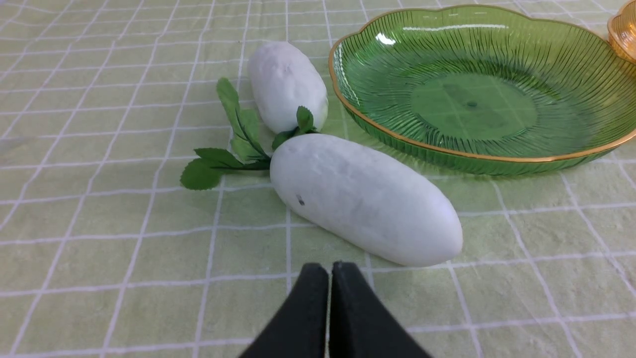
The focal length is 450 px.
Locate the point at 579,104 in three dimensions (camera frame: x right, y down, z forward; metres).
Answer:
(0.219, -0.068, 0.380)

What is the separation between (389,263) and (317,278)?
0.576ft

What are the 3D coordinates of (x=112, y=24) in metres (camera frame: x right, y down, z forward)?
(-0.255, -0.196, 0.552)

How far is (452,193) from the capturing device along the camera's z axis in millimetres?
315

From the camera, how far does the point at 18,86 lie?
0.447 meters

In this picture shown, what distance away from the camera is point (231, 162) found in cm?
32.3

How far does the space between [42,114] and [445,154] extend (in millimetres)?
354

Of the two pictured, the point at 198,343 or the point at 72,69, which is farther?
the point at 72,69

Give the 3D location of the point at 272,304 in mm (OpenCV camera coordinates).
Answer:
(-27, 67, 254)

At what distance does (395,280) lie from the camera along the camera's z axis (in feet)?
0.862

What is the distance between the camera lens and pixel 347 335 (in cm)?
8.2

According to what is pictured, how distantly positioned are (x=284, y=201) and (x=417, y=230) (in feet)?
0.309

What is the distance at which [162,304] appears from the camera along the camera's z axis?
0.257 metres

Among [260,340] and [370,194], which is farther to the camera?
[370,194]

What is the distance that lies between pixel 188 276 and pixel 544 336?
7.91 inches

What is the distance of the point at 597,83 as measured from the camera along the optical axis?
0.379 m

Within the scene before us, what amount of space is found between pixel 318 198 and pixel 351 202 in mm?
22

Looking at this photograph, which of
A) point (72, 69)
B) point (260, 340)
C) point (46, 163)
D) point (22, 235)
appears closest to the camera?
point (260, 340)

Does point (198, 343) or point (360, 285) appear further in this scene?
point (198, 343)

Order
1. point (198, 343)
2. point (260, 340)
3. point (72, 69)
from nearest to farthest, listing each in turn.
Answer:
1. point (260, 340)
2. point (198, 343)
3. point (72, 69)

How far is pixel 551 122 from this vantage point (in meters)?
0.369

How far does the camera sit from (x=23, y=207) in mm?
318

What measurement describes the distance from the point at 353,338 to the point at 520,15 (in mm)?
450
